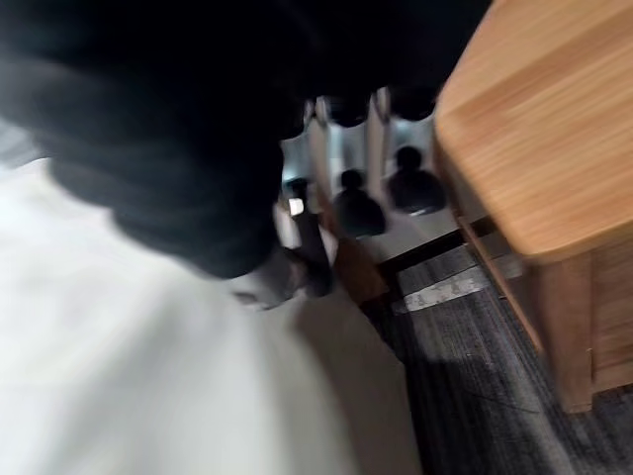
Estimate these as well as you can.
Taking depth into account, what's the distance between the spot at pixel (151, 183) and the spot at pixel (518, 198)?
23.6 cm
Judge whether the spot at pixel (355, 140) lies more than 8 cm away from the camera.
Yes
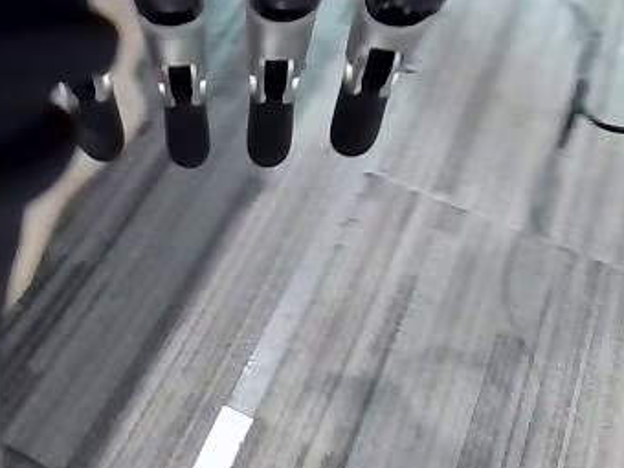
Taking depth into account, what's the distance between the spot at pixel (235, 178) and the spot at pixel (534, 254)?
38.3 cm
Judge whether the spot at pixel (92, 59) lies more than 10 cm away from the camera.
No
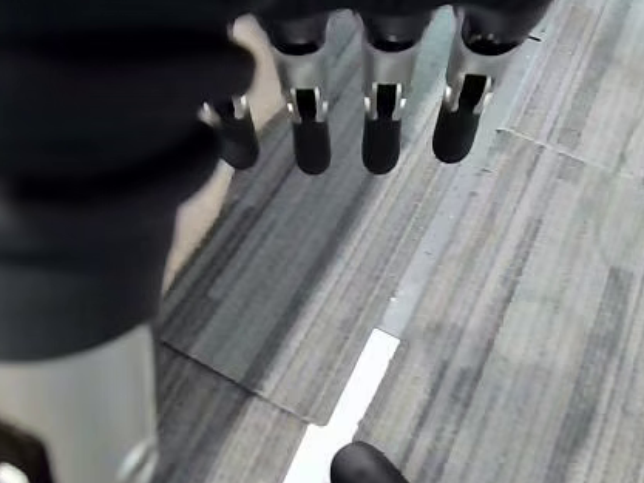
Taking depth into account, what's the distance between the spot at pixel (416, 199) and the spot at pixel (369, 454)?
34.4 cm
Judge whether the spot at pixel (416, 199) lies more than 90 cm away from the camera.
No
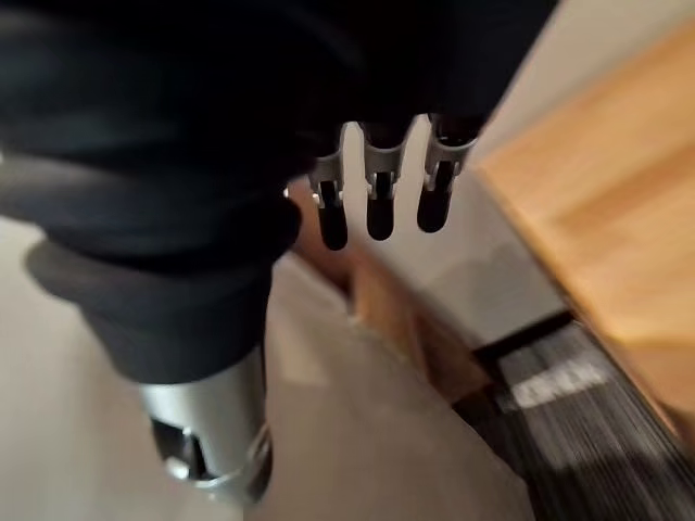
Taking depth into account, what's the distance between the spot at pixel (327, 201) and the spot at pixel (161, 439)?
12.0 cm
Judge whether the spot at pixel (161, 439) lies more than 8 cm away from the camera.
Yes
